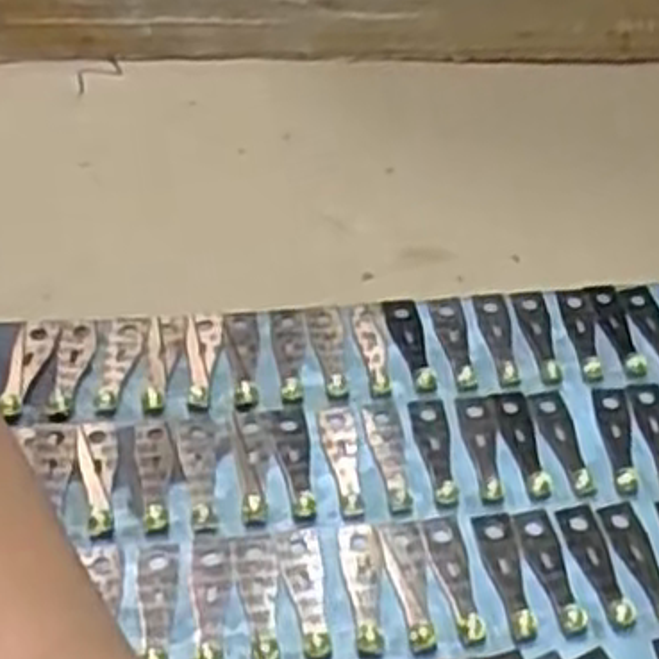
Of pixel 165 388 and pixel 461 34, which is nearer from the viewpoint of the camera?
pixel 165 388

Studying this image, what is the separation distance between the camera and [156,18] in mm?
459

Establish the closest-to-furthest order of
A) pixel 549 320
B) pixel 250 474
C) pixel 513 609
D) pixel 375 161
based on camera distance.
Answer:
pixel 513 609, pixel 250 474, pixel 549 320, pixel 375 161

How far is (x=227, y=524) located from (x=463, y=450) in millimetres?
64

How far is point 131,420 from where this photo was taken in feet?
1.039

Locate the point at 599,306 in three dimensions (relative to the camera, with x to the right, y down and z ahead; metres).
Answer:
(0.080, -0.007, 0.350)

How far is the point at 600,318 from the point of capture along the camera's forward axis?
34.6 cm

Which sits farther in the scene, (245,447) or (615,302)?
(615,302)

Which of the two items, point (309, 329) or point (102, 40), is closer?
point (309, 329)

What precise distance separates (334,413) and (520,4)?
224 millimetres

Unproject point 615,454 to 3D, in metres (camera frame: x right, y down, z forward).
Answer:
(0.076, 0.033, 0.312)

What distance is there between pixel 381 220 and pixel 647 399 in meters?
0.120

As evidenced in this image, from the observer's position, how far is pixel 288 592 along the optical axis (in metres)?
0.284

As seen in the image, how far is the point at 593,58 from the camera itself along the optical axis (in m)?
0.475

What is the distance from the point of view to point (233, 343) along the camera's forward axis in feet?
1.103

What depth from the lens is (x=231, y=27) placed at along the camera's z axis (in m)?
0.462

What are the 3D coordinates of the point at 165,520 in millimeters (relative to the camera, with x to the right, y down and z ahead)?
(-39, 46, 294)

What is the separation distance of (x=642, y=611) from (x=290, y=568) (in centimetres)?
8.4

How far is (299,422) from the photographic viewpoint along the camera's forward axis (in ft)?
1.040

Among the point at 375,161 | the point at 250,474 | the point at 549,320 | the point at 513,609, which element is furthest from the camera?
the point at 375,161

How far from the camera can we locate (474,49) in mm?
472

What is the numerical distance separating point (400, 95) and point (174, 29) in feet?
0.297

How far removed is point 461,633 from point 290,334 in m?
0.101
